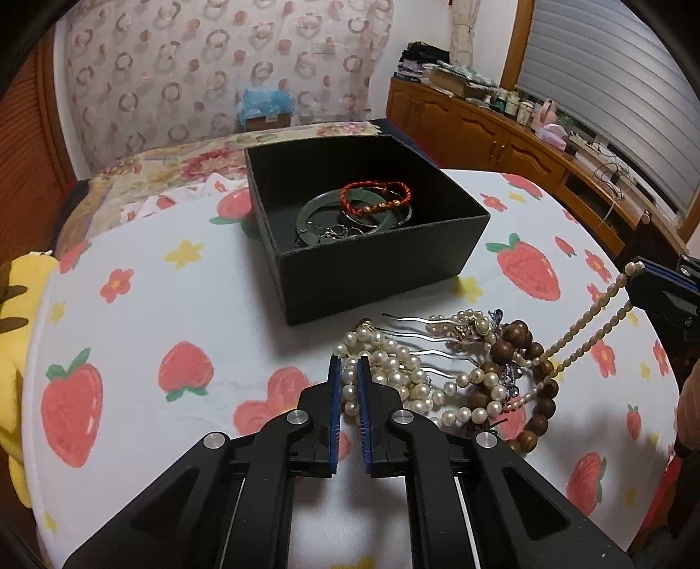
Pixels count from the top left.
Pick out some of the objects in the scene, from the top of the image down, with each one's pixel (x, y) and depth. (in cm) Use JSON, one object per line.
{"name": "cardboard box", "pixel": [458, 85], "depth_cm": 114.0}
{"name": "cardboard box", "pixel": [282, 120], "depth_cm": 143.3}
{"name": "wooden cabinet", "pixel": [477, 140], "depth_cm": 120.9}
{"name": "wooden cabinet", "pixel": [516, 155], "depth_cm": 102.9}
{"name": "red braided bracelet", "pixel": [404, 189], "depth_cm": 20.4}
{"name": "green jade bangle", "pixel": [332, 197], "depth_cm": 21.1}
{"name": "black box", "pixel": [446, 223], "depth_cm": 13.1}

